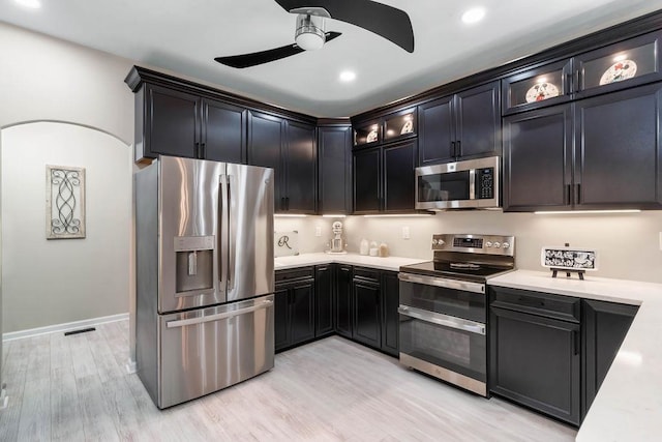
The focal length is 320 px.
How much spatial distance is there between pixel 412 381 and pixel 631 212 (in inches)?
82.9

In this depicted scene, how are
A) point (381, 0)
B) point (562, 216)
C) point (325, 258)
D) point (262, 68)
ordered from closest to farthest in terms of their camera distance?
point (381, 0) < point (562, 216) < point (262, 68) < point (325, 258)

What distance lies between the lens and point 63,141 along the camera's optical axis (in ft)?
13.8

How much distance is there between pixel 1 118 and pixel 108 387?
2266 mm

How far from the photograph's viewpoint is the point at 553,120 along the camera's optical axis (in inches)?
93.4

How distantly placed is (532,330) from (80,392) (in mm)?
3525

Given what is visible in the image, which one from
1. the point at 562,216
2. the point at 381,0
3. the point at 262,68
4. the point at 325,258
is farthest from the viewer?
the point at 325,258

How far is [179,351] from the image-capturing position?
2.40 meters

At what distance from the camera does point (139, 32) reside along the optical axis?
2529 mm

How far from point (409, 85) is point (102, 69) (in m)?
3.00

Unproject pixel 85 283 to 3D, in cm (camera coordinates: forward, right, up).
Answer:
(430, -334, -84)

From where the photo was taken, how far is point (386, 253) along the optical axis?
3826 mm

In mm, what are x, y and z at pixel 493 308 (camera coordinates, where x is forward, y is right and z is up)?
(2393, 1231, -664)

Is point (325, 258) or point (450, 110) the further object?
point (325, 258)

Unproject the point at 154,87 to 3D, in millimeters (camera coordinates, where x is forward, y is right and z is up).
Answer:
(2736, -1524, 1153)

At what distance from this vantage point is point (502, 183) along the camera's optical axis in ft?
8.68

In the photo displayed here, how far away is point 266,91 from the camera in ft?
12.2

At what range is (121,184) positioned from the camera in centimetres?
464

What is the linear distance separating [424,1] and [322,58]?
1069 mm

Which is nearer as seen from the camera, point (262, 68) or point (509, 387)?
point (509, 387)

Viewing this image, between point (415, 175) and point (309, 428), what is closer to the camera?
point (309, 428)

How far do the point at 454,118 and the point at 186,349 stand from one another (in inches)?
119

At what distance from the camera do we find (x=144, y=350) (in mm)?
2670
